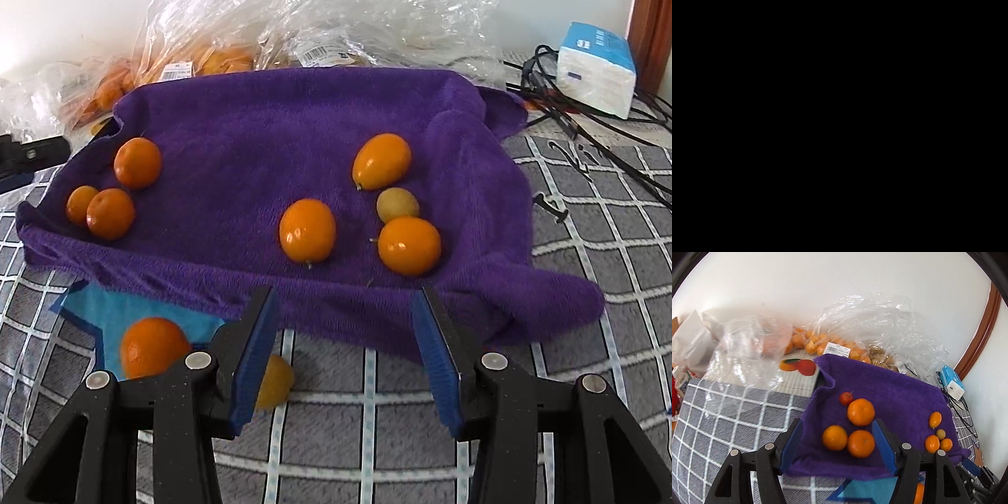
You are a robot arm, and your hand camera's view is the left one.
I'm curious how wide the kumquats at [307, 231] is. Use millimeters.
I'd estimate 31 millimeters.

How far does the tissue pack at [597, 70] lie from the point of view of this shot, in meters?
Maybe 0.261 meters.

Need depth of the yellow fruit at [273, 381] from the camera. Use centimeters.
14.0 centimeters from the camera.

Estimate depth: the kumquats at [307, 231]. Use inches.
Somewhere near 7.2 inches.

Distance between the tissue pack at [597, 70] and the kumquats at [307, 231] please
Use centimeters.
~31.8 centimeters

